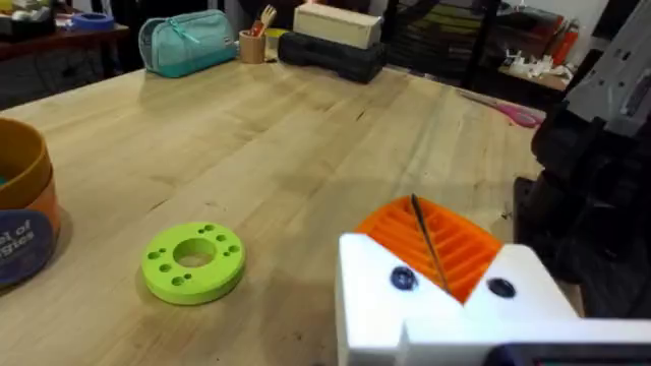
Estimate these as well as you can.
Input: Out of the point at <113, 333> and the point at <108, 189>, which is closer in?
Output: The point at <113, 333>.
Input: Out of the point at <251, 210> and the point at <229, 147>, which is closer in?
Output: The point at <251, 210>.
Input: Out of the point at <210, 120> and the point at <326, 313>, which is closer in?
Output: The point at <326, 313>.
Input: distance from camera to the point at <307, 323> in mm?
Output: 323 millimeters.
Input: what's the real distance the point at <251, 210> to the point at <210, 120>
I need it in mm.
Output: 235 millimeters.
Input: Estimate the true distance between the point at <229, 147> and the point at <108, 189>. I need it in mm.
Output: 170 millimeters.
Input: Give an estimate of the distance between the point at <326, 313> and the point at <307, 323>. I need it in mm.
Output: 20 millimeters.
